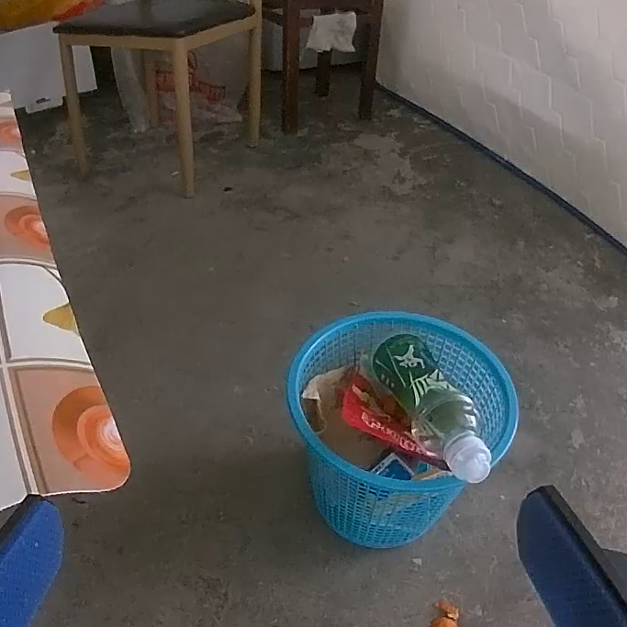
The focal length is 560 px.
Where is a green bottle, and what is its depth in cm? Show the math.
Pixel: (442, 414)
Edge pixels: (414, 426), (458, 390)
Apparent size = √((458 - 414)² + (426 - 390)²) = 57 px
Actual size ≈ 5.6 cm
Distance from the camera = focal length × actual size / apparent size = 560 × 5.6 / 57 = 55.0 cm
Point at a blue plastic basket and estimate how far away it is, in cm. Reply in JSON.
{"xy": [375, 513], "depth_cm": 58.7}
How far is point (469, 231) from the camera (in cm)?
124.4
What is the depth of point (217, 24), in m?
1.135
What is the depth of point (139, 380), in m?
0.885
